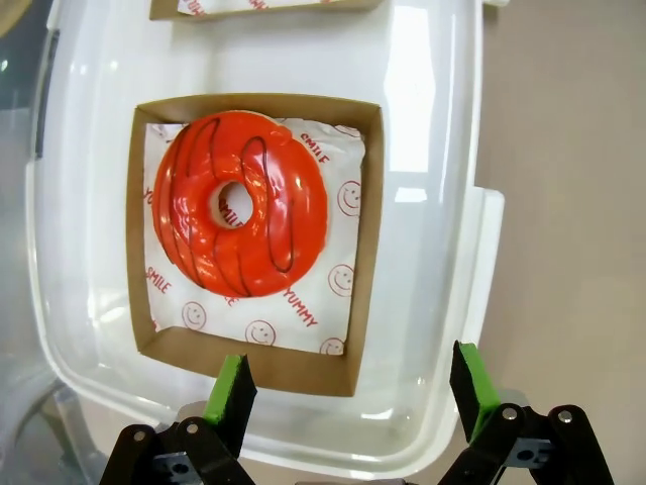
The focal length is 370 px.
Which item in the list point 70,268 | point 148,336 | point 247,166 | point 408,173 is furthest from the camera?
point 70,268

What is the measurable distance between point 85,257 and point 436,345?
24.5 cm

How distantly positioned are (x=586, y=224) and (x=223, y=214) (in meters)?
0.213

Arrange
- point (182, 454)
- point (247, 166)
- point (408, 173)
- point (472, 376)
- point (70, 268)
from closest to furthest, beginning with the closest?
point (182, 454), point (472, 376), point (247, 166), point (408, 173), point (70, 268)

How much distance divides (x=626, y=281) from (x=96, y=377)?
387 mm

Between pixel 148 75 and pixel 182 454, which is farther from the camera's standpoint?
pixel 148 75

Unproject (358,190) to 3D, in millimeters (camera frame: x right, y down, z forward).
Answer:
(18, -29, 181)

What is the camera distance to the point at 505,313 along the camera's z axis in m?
0.191

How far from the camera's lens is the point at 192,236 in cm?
16.9

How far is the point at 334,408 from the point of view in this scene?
21.6 centimetres

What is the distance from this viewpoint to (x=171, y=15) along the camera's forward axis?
0.169 meters

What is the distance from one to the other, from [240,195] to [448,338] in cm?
13.5

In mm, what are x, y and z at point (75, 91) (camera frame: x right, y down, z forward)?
(-182, -115, 208)

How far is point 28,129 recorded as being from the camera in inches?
7.57

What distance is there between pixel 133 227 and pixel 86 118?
0.105 meters

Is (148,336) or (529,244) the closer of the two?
(529,244)

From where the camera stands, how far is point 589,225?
6.85 inches

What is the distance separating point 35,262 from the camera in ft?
0.712

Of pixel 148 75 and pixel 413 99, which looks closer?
pixel 413 99

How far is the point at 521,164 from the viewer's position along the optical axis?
176 mm

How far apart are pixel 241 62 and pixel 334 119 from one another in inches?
2.78

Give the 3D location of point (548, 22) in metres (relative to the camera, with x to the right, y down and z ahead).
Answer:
(0.132, -0.132, 0.156)

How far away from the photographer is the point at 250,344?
21.2 centimetres
